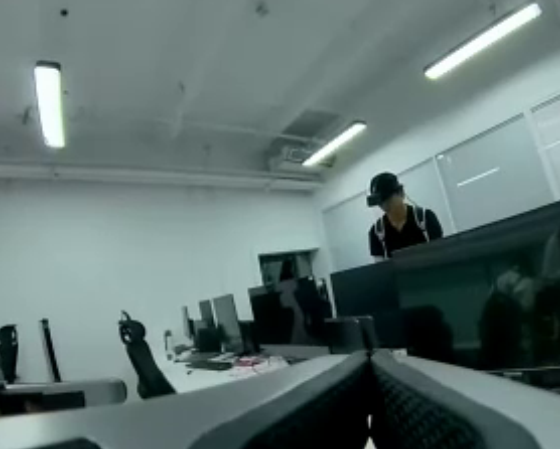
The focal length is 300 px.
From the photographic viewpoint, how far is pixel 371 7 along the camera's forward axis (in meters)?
2.480

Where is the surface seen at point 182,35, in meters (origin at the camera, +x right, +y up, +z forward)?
(-0.982, 1.691, 2.571)

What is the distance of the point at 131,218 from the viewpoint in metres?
3.924

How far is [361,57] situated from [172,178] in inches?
109.73

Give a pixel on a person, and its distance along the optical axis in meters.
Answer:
(395,212), 1.664 meters

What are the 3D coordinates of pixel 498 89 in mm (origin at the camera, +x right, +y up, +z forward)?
(2201, 1428, 2405)

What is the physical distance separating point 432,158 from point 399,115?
0.769m

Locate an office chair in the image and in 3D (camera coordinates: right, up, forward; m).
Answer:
[144,359], at (-0.950, -0.900, 2.024)

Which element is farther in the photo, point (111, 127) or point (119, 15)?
point (111, 127)

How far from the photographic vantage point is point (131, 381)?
11.191 ft

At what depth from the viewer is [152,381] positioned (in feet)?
6.344

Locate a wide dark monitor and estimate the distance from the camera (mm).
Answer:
(538,288), 465 mm

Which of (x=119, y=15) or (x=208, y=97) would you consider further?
(x=208, y=97)

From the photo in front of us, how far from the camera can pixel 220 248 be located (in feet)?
14.505

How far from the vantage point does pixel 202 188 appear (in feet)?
14.655

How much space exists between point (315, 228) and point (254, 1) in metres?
3.707

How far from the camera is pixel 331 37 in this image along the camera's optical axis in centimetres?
288.6

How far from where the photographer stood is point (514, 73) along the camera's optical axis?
222.6 centimetres

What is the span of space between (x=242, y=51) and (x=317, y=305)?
279.8 cm

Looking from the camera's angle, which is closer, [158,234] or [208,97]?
[208,97]
